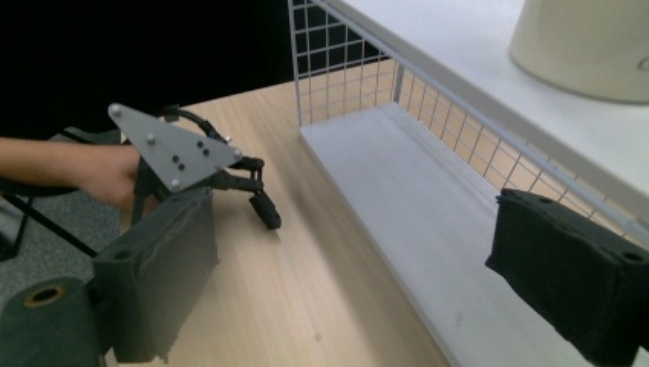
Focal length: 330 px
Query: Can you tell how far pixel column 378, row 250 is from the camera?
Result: ~326 millimetres.
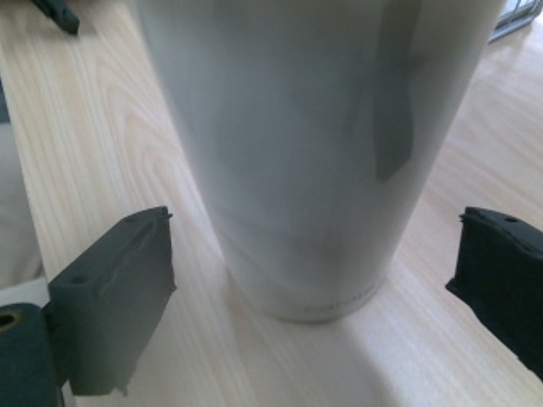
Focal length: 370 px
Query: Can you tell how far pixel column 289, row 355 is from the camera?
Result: ~153 millimetres.
